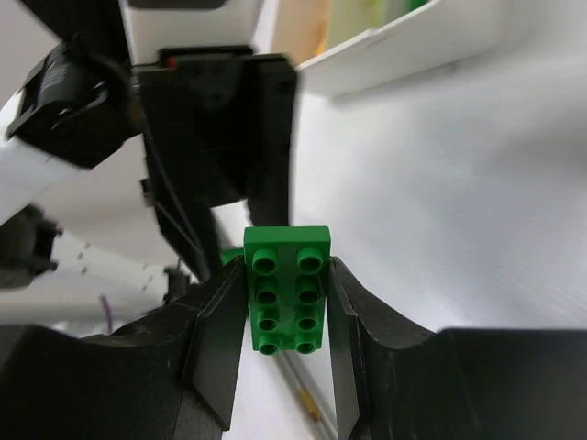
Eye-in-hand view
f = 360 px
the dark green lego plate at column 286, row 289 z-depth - 0.140 m
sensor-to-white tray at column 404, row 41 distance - 0.296 m
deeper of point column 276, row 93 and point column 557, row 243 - Point column 557, row 243
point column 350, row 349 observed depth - 0.071 m
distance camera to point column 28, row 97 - 0.250 m
